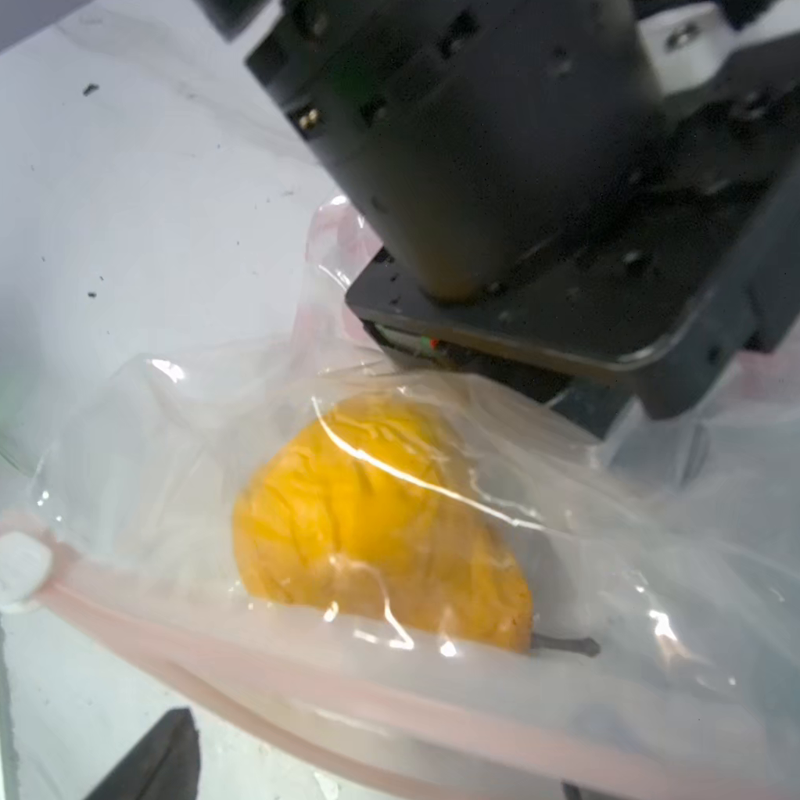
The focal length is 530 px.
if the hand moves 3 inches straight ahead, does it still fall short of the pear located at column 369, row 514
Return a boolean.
False
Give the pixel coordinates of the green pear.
Not in this picture.
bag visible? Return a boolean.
True
